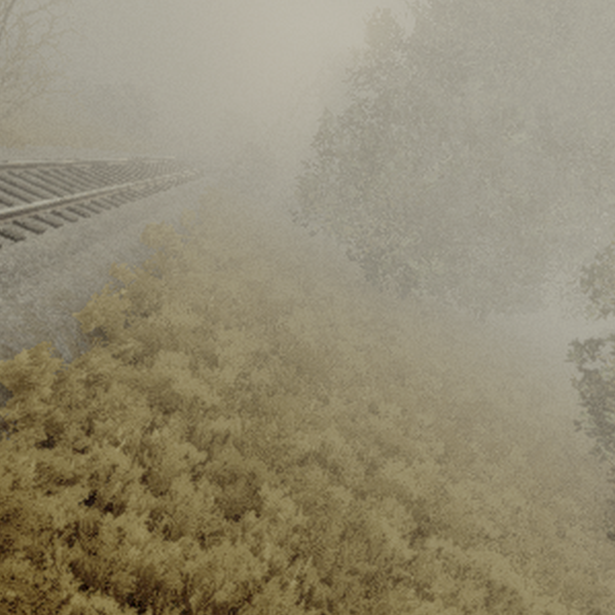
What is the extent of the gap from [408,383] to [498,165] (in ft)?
41.6

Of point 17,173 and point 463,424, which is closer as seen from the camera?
point 463,424

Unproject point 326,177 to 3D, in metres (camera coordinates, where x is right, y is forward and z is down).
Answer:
(0.77, 28.63, -5.23)

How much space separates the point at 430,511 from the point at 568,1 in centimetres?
1956

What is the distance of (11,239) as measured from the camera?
33.0 feet

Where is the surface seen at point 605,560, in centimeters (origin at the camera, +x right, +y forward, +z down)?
(468, 988, 399)

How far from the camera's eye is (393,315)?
22.3 m

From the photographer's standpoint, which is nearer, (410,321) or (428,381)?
(428,381)

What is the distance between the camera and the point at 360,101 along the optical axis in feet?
74.8

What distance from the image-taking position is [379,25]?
2285 cm

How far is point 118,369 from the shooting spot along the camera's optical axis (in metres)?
7.73

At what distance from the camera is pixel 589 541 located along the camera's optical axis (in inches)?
407

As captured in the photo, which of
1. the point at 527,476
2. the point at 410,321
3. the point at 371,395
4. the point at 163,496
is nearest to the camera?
the point at 163,496

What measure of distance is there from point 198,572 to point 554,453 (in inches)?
419

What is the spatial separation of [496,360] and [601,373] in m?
10.2

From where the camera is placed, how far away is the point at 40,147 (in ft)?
71.8

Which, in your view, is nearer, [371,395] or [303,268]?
[371,395]

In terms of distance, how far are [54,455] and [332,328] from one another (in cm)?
1113

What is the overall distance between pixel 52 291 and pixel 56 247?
204 cm

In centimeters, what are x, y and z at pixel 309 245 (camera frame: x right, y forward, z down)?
(10, 3211, -274)

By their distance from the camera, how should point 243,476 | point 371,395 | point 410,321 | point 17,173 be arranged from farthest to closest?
point 410,321
point 17,173
point 371,395
point 243,476

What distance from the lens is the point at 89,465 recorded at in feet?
18.9

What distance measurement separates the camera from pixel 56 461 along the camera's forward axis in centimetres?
549
